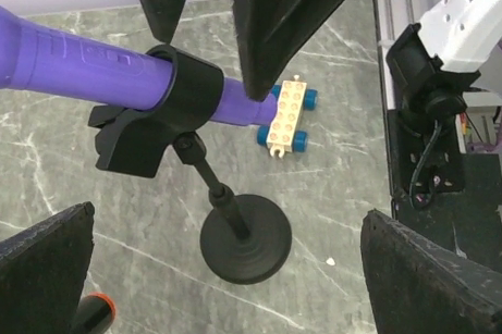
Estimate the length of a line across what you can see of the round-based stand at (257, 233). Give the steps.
Actual span: about 10.9 cm
Edges: (208, 264), (286, 216)
Span in the image = sqrt((286 - 208)^2 + (264 - 216)^2) = 92 px
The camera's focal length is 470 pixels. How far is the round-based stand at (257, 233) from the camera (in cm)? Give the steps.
Distance from the camera = focal length * actual span / span in the image = 470 * 10.9 / 92 = 55.7 cm
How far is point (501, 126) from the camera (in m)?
0.58
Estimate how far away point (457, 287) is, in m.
0.09
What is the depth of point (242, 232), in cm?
53.7
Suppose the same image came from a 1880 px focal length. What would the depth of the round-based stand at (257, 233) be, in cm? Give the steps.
Distance from the camera = focal length * actual span / span in the image = 1880 * 10.9 / 92 = 222.7 cm
